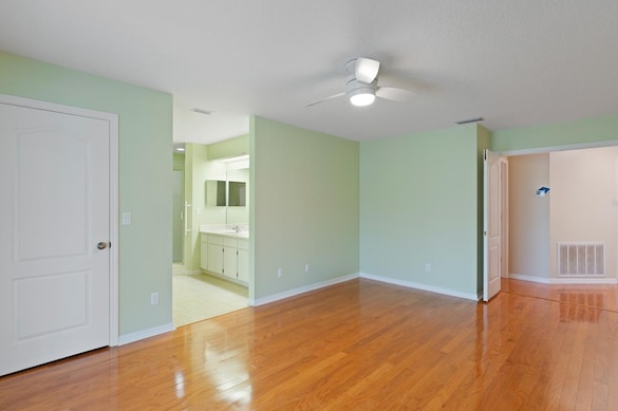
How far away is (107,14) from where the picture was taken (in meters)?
1.88

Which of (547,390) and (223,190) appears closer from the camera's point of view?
(547,390)

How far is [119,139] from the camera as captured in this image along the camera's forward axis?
2965mm

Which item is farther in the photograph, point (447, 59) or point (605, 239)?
point (605, 239)

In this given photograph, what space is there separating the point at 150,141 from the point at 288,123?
189cm

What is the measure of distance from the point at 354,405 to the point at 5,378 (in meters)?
2.61

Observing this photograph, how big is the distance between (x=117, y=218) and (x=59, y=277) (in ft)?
2.12

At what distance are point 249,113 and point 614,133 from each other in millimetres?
4449

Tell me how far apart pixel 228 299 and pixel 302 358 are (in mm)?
1978

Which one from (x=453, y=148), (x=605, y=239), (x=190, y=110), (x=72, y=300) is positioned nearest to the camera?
(x=72, y=300)

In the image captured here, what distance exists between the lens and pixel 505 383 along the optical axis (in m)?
2.36

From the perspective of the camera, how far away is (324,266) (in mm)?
5081

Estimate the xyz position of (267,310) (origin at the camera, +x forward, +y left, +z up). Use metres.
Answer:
(3.96, 0.52, -1.32)

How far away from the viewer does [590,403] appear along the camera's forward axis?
6.95ft

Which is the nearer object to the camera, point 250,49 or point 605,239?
point 250,49

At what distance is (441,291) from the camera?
4.72 m

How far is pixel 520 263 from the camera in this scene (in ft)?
18.7

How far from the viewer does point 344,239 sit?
5453mm

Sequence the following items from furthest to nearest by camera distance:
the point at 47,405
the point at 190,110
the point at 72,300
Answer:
the point at 190,110 → the point at 72,300 → the point at 47,405

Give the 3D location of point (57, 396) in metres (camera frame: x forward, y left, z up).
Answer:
(2.20, 1.75, -1.33)

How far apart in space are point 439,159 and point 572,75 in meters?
2.10

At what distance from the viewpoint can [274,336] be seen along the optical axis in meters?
3.18

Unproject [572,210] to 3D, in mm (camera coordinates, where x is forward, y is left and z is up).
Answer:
(5400, -4580, -90)
